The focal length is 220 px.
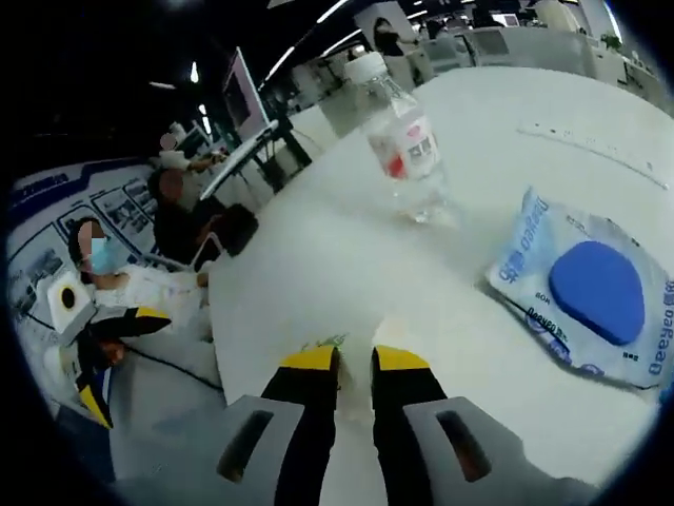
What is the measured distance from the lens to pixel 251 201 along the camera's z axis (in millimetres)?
1599

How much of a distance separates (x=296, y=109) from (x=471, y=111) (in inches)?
197.81

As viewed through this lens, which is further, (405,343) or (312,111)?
(312,111)

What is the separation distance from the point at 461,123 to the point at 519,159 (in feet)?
0.551

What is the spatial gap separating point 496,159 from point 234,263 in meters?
0.505

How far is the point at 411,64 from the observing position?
7.781 feet

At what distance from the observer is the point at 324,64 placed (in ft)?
12.024

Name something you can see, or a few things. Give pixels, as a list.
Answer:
- blue wipes pack [590,290]
- cup [329,343]
- clear water bottle [407,147]

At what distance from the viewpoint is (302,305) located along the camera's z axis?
0.820 ft

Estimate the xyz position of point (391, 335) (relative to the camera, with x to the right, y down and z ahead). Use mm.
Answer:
(35, 75, 175)

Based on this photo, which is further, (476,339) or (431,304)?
(431,304)

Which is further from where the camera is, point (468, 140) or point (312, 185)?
point (312, 185)

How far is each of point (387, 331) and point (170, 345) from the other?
32.0 cm

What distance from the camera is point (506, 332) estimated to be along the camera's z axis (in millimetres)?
125

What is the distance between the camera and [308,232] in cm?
34.4

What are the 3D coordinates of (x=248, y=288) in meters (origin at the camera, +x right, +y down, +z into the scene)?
(-0.168, 0.070, 0.336)

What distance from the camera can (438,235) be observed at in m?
0.215

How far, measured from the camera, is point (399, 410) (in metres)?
0.059
